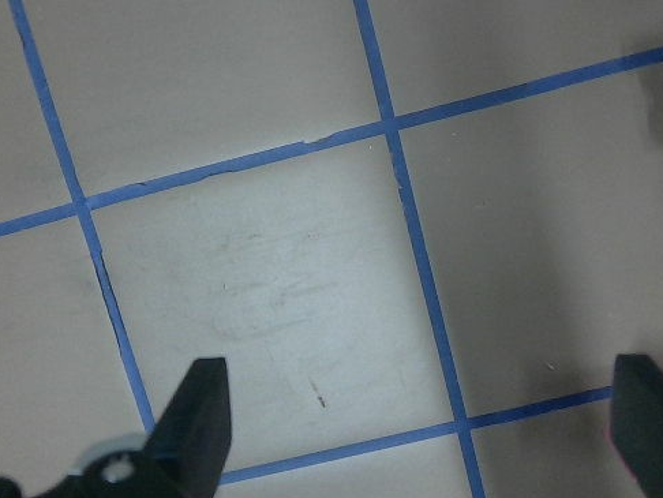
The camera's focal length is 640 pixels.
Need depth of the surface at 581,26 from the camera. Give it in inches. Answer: 17in from the camera.
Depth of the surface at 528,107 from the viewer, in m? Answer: It's roughly 0.44m from the lens.
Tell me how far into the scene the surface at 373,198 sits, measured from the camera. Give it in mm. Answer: Its depth is about 465mm.
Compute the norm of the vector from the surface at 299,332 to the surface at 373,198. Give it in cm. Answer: About 12cm.
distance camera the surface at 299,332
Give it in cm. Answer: Estimated at 49cm.
